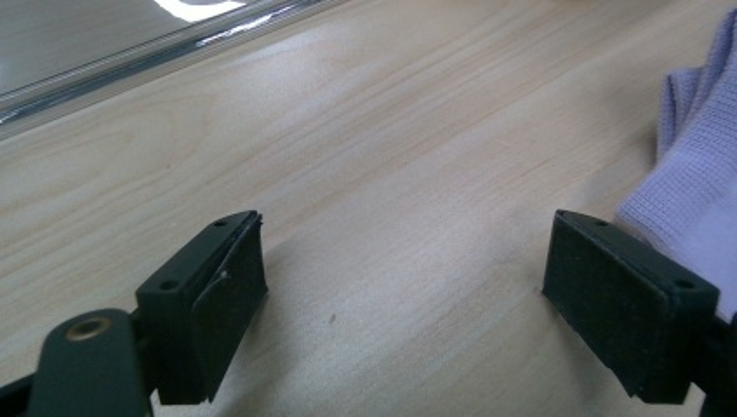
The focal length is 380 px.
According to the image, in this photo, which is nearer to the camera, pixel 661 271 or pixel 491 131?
pixel 661 271

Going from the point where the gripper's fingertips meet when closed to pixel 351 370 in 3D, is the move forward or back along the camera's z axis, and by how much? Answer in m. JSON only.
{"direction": "back", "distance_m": 0.019}

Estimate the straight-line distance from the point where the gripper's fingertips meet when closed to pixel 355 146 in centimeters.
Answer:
3.4

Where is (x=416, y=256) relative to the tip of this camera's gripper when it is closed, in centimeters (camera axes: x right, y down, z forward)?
(0.4, 0.6, -0.5)

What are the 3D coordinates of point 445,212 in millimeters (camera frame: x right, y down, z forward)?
(24, 1, 115)

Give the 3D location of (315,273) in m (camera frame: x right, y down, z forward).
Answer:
(-0.015, 0.018, 0.106)

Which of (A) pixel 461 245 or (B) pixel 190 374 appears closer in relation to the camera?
(B) pixel 190 374

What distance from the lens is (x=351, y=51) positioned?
0.150 meters

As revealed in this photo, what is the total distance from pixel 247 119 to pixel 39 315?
0.270ft

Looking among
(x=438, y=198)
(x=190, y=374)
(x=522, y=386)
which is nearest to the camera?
(x=190, y=374)

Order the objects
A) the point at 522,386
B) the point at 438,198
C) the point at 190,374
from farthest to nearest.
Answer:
the point at 438,198, the point at 522,386, the point at 190,374

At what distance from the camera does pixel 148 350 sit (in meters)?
0.060

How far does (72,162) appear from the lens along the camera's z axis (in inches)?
4.86

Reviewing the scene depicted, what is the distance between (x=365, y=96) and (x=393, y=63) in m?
0.021

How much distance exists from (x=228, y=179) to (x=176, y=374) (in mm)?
70

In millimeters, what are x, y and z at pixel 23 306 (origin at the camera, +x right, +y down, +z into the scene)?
(-93, 26, 101)

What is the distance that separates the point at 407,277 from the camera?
106 millimetres

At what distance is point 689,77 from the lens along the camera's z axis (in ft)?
0.392

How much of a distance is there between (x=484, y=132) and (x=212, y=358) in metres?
0.107

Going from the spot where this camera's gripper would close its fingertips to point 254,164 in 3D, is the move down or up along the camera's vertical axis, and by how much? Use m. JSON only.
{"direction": "up", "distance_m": 0.022}

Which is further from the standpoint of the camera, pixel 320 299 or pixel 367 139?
pixel 367 139

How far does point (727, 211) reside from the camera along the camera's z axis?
105mm

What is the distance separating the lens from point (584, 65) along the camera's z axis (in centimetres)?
14.7

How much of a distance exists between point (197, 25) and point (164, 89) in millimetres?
37

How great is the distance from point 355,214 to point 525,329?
57 mm

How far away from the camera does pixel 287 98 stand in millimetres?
138

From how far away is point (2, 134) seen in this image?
128 mm
